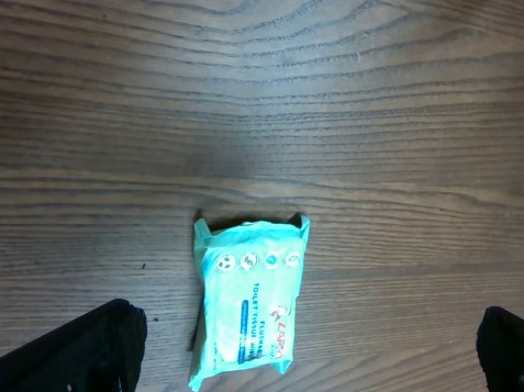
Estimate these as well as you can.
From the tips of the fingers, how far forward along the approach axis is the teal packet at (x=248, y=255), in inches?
About 4.7 inches
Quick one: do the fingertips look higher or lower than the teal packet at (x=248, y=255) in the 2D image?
Lower
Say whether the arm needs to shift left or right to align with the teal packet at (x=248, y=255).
Left
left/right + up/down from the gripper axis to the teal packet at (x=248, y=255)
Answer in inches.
Left by 1.5 inches, then down by 2.5 inches
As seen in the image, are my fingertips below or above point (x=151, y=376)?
Above
